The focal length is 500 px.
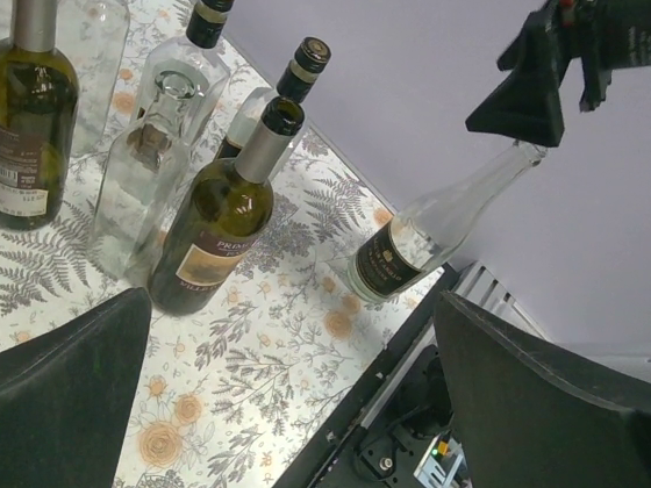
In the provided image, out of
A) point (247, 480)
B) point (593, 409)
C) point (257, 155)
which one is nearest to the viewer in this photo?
point (593, 409)

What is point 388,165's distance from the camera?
856mm

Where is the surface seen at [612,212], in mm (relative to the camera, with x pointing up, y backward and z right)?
(44, -696, 390)

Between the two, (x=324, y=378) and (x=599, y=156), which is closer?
(x=324, y=378)

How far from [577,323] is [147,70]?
0.721 metres

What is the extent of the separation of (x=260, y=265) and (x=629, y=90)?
49.7cm

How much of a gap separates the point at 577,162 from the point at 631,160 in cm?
6.3

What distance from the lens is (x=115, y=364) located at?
118 mm

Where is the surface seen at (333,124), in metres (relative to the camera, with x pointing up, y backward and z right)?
(0.209, -0.875, 0.012)

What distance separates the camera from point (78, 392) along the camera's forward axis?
0.320 feet

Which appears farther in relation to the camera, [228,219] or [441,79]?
[441,79]

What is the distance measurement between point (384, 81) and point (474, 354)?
28.46 inches

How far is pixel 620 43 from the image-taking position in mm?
340

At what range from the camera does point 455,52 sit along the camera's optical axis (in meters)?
0.703

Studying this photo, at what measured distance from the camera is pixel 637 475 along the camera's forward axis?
0.211 feet

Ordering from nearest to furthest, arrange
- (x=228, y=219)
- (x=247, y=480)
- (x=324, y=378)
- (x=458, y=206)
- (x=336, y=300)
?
(x=228, y=219) < (x=247, y=480) < (x=458, y=206) < (x=324, y=378) < (x=336, y=300)

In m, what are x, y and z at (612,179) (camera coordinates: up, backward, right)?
(0.086, -0.676, 0.379)

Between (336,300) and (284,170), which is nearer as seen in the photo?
(336,300)

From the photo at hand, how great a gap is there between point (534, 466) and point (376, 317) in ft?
1.952

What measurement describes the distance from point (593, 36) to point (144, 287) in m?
0.467

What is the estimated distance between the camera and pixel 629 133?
0.637 metres

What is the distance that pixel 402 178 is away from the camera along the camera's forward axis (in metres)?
0.853

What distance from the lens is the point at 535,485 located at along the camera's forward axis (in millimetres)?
90
